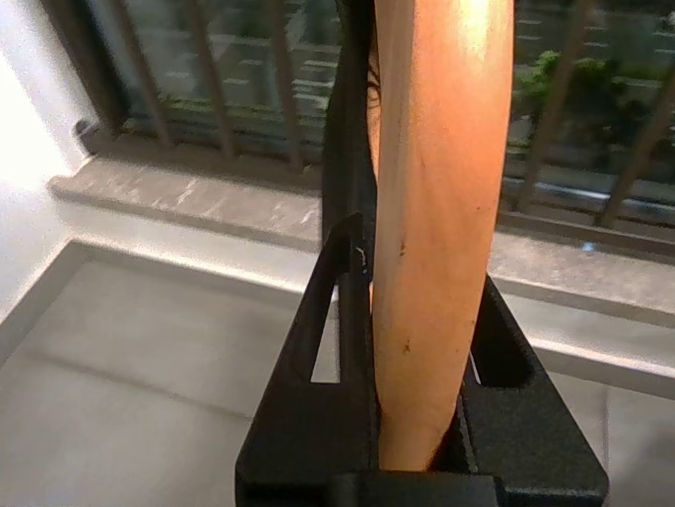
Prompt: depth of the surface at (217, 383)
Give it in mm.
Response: The z-distance from the camera to the surface at (217, 383) is 1053mm.

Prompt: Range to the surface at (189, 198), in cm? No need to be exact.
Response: The surface at (189, 198) sits 98cm from the camera.

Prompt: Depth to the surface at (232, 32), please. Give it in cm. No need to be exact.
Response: The surface at (232, 32) is at a depth of 78cm.

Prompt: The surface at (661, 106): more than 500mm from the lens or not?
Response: yep

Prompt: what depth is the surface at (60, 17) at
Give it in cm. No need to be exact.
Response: The z-distance from the camera to the surface at (60, 17) is 86cm.

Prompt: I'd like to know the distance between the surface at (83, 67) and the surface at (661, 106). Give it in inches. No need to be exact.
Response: A straight line from the surface at (83, 67) to the surface at (661, 106) would be 36in long.

